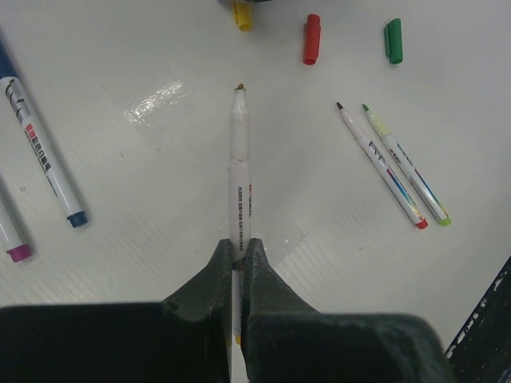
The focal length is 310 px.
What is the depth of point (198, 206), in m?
0.22
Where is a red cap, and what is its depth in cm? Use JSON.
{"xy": [311, 38], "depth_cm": 25.9}
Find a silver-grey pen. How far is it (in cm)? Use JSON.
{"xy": [240, 176], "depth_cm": 13.1}
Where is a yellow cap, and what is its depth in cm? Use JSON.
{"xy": [241, 14], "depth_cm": 24.3}
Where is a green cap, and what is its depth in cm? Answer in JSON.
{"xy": [393, 41], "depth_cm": 29.0}
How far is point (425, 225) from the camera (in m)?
0.28
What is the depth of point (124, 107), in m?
0.21
